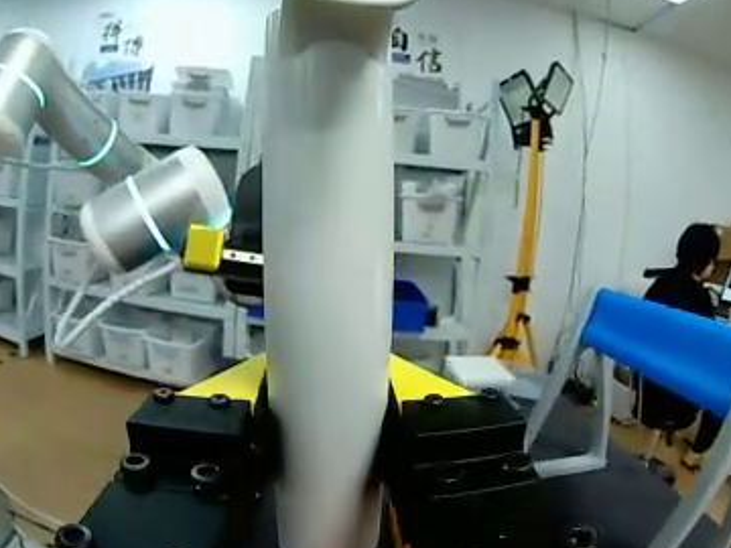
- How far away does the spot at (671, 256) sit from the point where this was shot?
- 267 cm
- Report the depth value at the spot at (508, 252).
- 256 cm
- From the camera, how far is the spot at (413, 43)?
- 238 cm
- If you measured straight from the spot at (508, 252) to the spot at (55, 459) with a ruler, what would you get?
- 262 cm
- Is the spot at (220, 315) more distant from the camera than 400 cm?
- no
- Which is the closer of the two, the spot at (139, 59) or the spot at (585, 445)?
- the spot at (585, 445)
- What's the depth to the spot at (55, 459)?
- 127 cm
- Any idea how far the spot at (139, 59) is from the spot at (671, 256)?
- 409 cm
